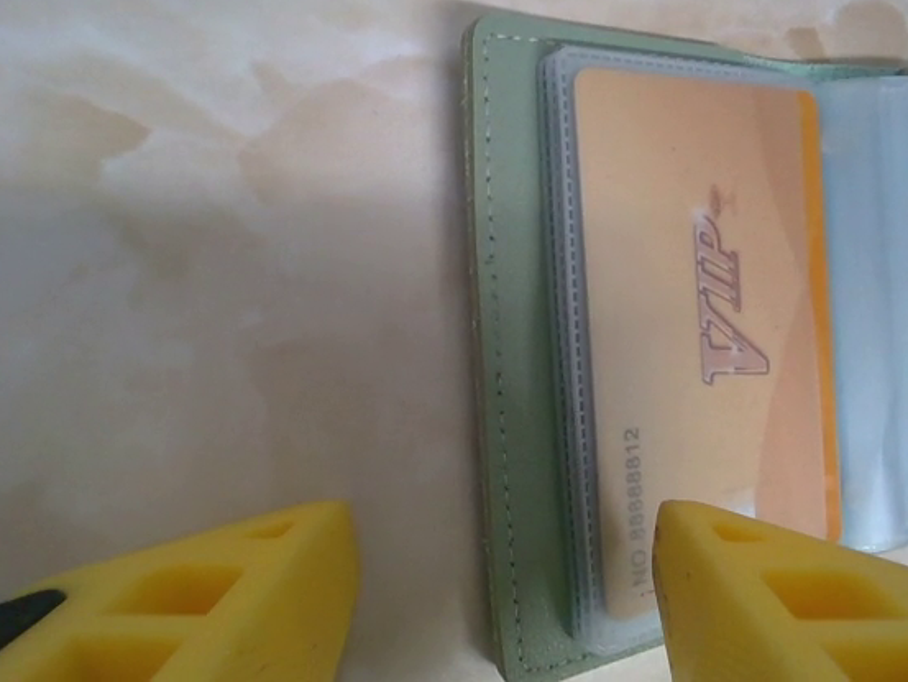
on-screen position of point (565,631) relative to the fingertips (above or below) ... below
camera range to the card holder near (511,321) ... 10 cm
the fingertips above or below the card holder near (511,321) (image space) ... below
